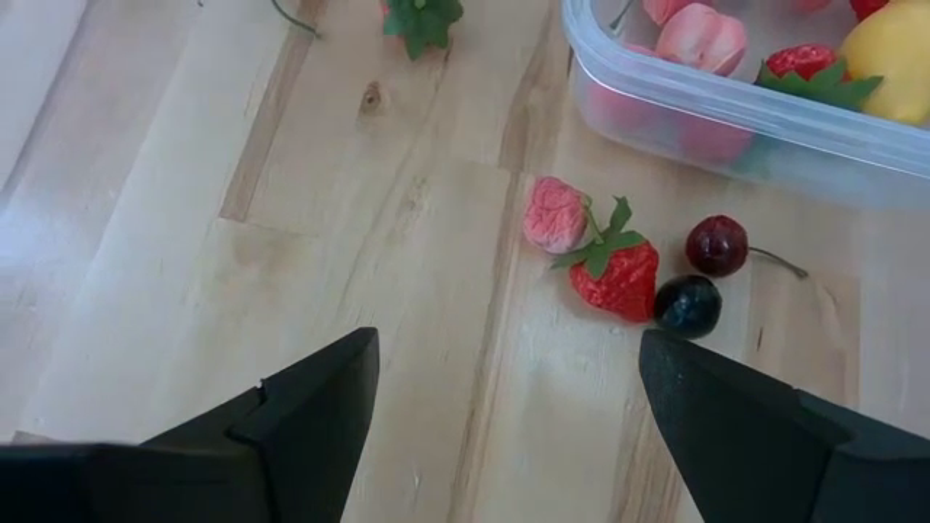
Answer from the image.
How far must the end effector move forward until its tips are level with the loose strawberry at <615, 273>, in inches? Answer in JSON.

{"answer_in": 2.2}

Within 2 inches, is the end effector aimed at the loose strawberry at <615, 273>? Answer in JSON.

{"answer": true}

